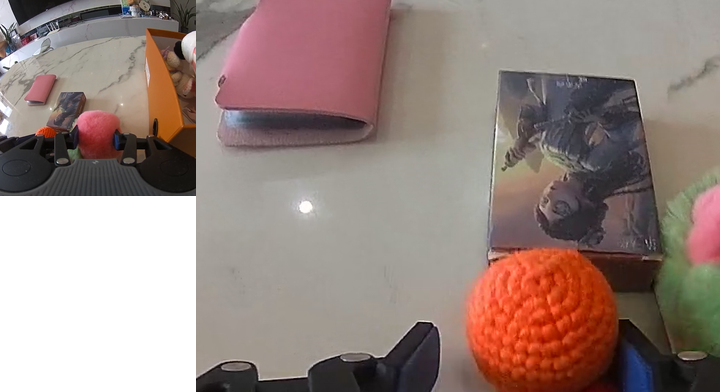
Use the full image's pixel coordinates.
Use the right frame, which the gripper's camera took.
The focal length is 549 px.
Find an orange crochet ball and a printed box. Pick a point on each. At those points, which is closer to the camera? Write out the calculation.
Orange crochet ball: pixel (543, 325), depth: about 12.3 cm
Printed box: pixel (573, 163), depth: about 18.6 cm
Compare the depths: 12.3 < 18.6
Closer: orange crochet ball
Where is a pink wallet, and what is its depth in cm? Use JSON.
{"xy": [305, 68], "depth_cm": 21.3}
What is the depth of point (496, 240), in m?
0.166
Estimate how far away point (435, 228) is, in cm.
19.5
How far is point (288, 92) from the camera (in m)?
0.203
